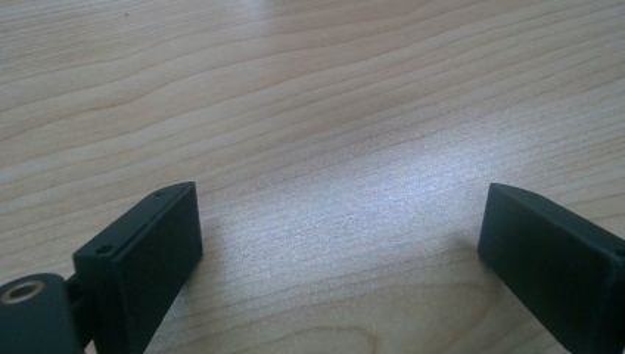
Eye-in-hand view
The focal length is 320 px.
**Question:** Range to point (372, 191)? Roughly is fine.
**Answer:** Close to 4 inches.

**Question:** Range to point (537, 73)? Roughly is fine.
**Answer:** Close to 5 inches.

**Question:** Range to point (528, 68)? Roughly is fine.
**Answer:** Close to 5 inches.

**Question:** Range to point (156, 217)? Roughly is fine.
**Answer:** Close to 3 inches.

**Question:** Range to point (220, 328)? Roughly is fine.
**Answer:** Close to 4 inches.

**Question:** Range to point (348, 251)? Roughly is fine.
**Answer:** Close to 4 inches.

